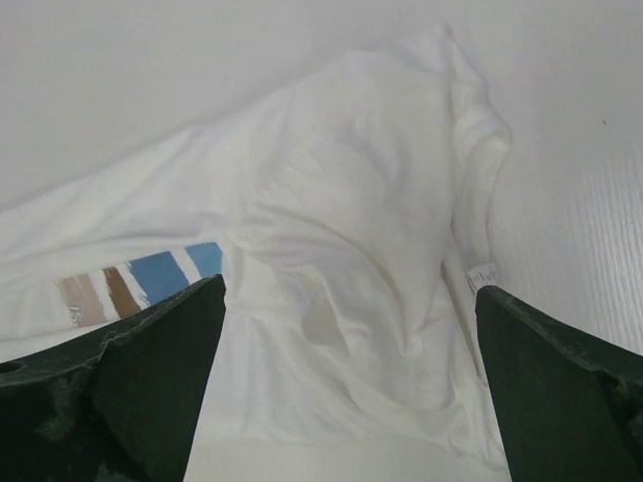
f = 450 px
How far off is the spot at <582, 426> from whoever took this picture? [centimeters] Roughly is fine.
roughly 8 cm
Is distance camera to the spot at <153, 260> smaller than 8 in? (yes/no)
no
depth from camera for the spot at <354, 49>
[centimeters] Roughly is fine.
roughly 30 cm
